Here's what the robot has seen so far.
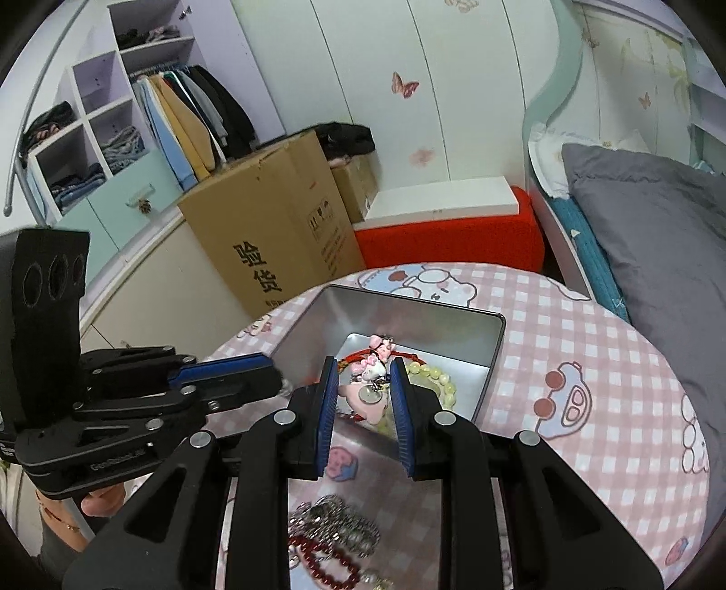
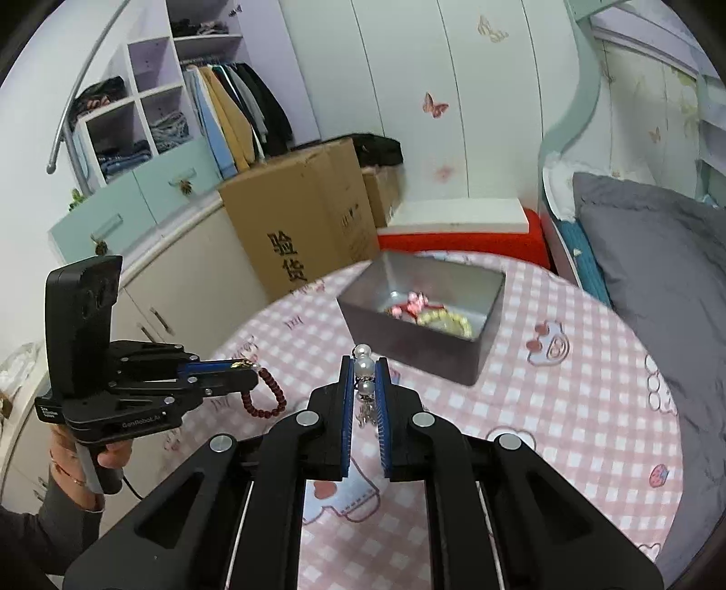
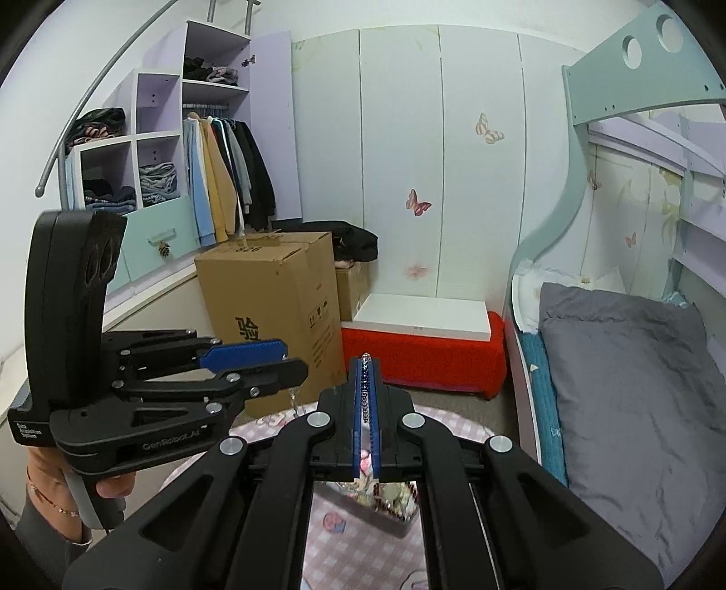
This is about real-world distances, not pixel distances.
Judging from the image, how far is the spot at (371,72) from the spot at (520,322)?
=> Approx. 135.8 cm
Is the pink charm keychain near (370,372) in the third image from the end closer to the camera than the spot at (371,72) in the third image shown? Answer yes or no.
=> Yes
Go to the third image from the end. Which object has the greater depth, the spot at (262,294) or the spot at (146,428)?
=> The spot at (262,294)
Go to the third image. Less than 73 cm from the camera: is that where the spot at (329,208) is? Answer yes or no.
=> No
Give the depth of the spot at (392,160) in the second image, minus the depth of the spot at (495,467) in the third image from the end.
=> 109.2 cm
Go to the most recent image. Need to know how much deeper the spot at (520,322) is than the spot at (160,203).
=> Approx. 24.8 cm
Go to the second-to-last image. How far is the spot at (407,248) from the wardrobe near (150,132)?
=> Approx. 119.4 cm
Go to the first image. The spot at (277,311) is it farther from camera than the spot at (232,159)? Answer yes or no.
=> No
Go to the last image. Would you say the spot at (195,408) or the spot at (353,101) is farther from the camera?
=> The spot at (353,101)
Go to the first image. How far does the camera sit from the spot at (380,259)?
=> Approx. 119.4 cm
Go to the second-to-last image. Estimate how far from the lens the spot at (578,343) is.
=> Approx. 22.7 cm
